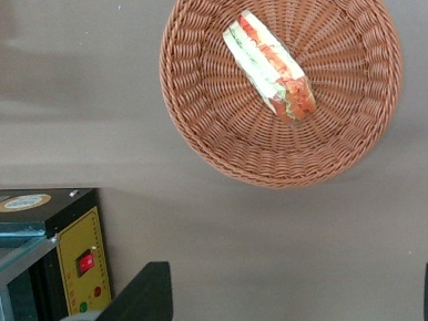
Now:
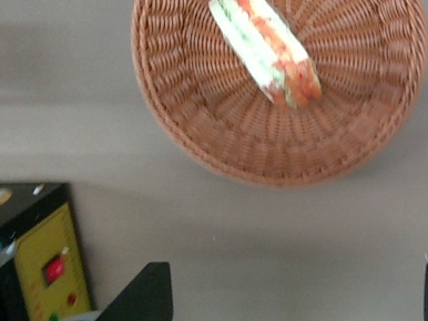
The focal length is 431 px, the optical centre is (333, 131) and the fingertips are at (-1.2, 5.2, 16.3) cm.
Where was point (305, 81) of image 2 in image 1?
[302, 95]
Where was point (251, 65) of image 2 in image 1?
[258, 82]
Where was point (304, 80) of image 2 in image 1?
[301, 94]
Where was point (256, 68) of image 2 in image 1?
[262, 84]
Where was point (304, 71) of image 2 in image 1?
[301, 86]
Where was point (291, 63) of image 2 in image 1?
[290, 80]
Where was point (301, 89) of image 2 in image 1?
[298, 102]
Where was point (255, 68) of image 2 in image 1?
[261, 84]
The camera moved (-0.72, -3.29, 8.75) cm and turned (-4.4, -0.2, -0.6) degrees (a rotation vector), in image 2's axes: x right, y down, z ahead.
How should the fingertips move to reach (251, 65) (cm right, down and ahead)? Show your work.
Same point in image 1: (258, 82)
Lens distortion: small
Without the rotation = (258, 82) rotated by (4.4, 0.2, 0.6) degrees = (259, 47)
Disparity in y = 47 - 65 = -18 px
Pixels from centre = 47 - 131 = -84 px
Depth = (focal length * move down - pixels from centre * move ahead) / disparity = (431 * (-3.29) - (-84) * 8.75) / (-18) = (-1417.99 - (-735)) / (-18) = -682.99 / (-18) = 37.9 cm
Right of the camera = (x - centre x) * depth / focal length = (251 - 333) * 37.9 / 431 = -7.2 cm
Down from the camera = (y - centre y) * depth / focal length = (65 - 131) * 37.9 / 431 = -5.8 cm
Offset = (right, down, depth) - fingertips = (-7.2, -5.8, 37.9) - (-1.2, 5.2, 16.3) = (-6.0, -11.0, 21.6) cm
Between the fingers? no
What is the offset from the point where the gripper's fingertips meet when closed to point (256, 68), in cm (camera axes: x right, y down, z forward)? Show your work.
Same point in image 1: (262, 84)
Lens distortion: small
Without the rotation = (262, 84) rotated by (4.4, 0.2, 0.6) degrees = (263, 49)
Disparity in y = 49 - 68 = -19 px
Pixels from centre = 49 - 131 = -82 px
Depth = (focal length * move down - pixels from centre * move ahead) / disparity = (431 * (-3.29) - (-82) * 8.75) / (-19) = (-1417.99 - (-717.5)) / (-19) = -700.49 / (-19) = 36.9 cm
Right of the camera = (x - centre x) * depth / focal length = (256 - 333) * 36.9 / 431 = -6.6 cm
Down from the camera = (y - centre y) * depth / focal length = (68 - 131) * 36.9 / 431 = -5.4 cm
Offset = (right, down, depth) - fingertips = (-6.6, -5.4, 36.9) - (-1.2, 5.2, 16.3) = (-5.4, -10.6, 20.6) cm
Between the fingers? no
